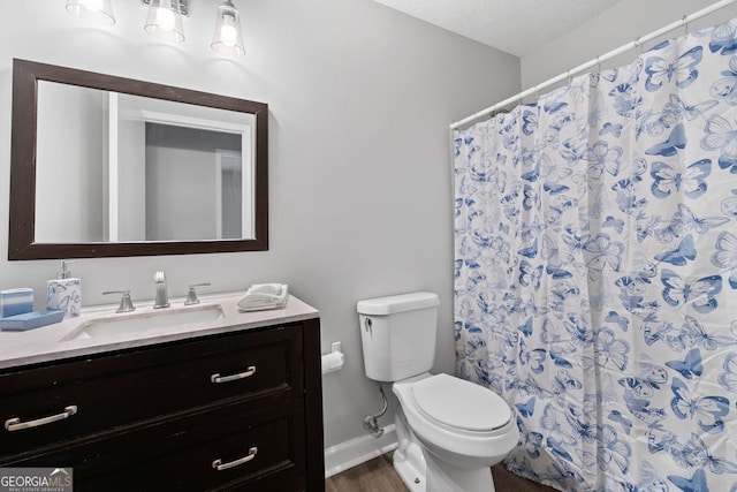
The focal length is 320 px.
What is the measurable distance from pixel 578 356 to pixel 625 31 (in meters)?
1.82

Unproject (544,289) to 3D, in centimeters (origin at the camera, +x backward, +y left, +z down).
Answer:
(-154, -85, 21)

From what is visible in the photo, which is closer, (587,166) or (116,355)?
(116,355)

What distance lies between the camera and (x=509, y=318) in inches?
68.3

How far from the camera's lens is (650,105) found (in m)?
1.19

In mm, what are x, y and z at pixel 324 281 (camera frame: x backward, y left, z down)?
(-1633, 228, 183)

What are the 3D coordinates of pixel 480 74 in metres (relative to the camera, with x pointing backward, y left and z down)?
(-2.20, -0.78, -1.19)

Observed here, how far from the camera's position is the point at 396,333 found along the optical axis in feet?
5.34

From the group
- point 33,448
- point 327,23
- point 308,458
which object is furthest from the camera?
point 327,23

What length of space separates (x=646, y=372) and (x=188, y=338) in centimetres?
164

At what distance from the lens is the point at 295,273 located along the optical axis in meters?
1.56

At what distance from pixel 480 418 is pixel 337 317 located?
0.79 metres

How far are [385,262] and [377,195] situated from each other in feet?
1.25

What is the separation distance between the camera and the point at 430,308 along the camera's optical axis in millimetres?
1735

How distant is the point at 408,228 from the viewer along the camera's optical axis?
1901 millimetres

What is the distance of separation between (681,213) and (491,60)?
5.43 feet

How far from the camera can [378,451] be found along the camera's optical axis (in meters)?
1.76

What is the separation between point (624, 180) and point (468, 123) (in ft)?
3.46

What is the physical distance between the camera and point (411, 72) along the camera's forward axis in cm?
191

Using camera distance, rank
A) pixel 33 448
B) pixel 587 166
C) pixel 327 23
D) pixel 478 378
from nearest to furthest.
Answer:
pixel 33 448 < pixel 587 166 < pixel 327 23 < pixel 478 378

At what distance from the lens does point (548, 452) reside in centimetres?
151

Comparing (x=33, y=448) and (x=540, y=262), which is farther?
(x=540, y=262)

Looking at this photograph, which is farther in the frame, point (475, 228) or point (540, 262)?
point (475, 228)
